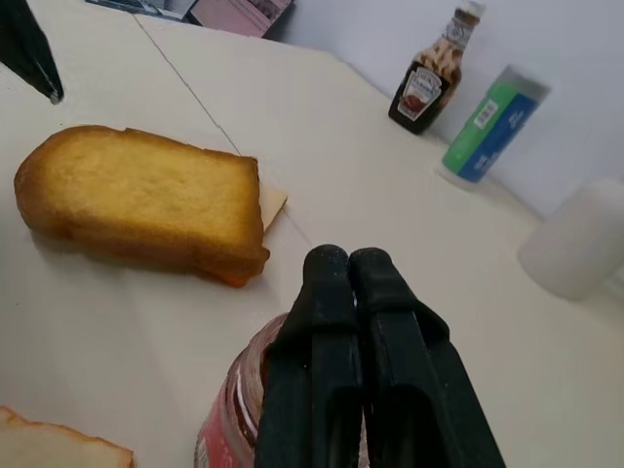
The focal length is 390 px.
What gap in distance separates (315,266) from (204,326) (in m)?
0.15

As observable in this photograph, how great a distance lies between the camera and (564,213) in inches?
15.04

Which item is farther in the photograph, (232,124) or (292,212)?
(232,124)

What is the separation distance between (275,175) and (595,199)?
301 mm

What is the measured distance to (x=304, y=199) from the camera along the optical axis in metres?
0.35

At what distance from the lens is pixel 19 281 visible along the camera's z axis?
19.6cm

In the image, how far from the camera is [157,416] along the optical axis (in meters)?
0.17

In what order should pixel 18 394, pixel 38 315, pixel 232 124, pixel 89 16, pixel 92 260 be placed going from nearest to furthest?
pixel 18 394, pixel 38 315, pixel 92 260, pixel 232 124, pixel 89 16

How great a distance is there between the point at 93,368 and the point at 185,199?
0.11 metres

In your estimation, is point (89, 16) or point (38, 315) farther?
point (89, 16)

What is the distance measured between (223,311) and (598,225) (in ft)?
1.14

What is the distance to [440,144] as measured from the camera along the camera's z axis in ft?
2.00

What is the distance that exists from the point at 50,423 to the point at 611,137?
60.6 centimetres

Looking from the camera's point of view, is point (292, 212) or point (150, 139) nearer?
point (150, 139)

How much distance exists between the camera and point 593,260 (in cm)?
36.2

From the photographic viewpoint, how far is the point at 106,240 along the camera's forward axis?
8.57 inches

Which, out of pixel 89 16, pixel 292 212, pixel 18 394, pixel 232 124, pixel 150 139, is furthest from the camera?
pixel 89 16

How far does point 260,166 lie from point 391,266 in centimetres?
29.3

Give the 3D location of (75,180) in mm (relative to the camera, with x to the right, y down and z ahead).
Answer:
(-137, -32, 226)

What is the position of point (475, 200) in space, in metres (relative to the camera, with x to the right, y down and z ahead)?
(0.221, -0.045, 0.503)

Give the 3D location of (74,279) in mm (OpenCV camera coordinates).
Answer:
(-128, 25, 209)

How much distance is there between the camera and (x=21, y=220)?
22.4cm

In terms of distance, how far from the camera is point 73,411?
0.16 m
